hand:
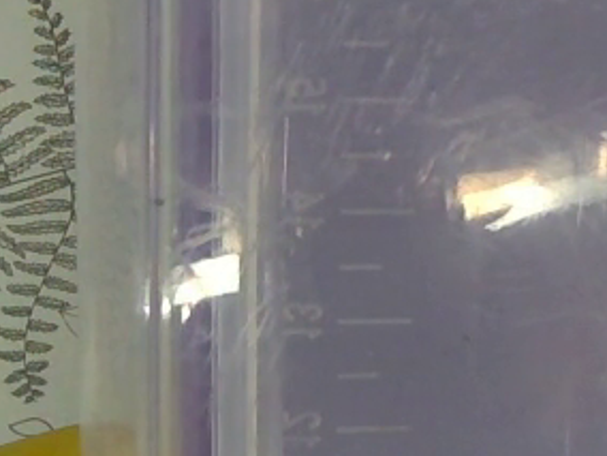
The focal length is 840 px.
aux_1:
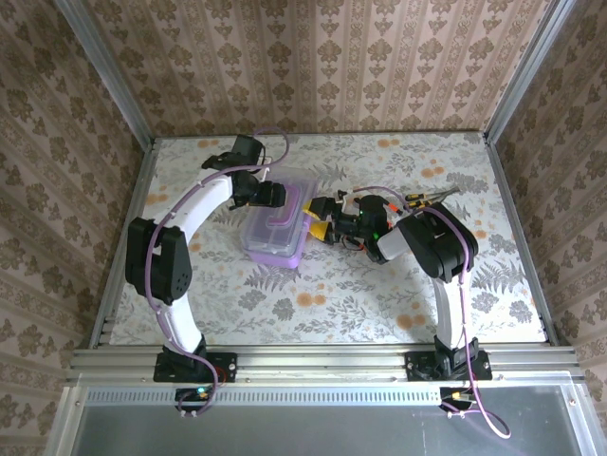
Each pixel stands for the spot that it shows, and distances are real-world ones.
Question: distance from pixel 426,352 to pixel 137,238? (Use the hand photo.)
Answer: 0.069m

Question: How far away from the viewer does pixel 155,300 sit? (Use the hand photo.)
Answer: 0.191m

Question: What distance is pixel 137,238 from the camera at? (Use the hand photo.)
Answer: 0.194m

